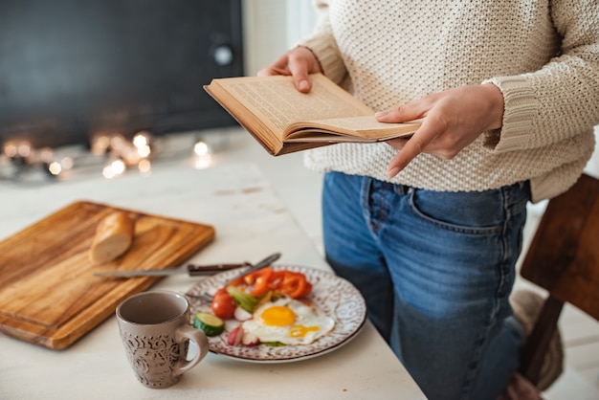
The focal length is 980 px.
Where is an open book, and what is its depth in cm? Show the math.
Position in the image: (301, 114)
Edges: (204, 87), (410, 133)
Span in pixels = sqrt((410 - 204)^2 + (133 - 87)^2) = 211 px
Physical span ≈ 26.3 cm
Depth = focal length * physical span / span in pixels = 980 * 26.3 / 211 = 122.2 cm
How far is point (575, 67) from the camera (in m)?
1.248
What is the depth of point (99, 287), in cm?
132.2
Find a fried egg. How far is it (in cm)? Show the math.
Position in the image: (288, 322)
Edges: (244, 322), (334, 323)
Span in pixels = sqrt((334 - 244)^2 + (323 - 322)^2) = 90 px
Physical span ≈ 11.2 cm
Depth = focal length * physical span / span in pixels = 980 * 11.2 / 90 = 122.0 cm
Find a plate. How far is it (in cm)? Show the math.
Position in the image: (320, 296)
Edges: (193, 313), (366, 311)
Span in pixels = sqrt((366 - 193)^2 + (313 - 311)^2) = 173 px
Physical span ≈ 21.9 cm
Depth = focal length * physical span / span in pixels = 980 * 21.9 / 173 = 124.1 cm
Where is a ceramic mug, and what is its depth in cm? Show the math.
Position in the image: (159, 337)
Edges: (144, 292), (174, 383)
Span in pixels = sqrt((174 - 144)^2 + (383 - 292)^2) = 96 px
Physical span ≈ 10.9 cm
Depth = focal length * physical span / span in pixels = 980 * 10.9 / 96 = 111.3 cm
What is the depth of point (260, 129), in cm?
117.0
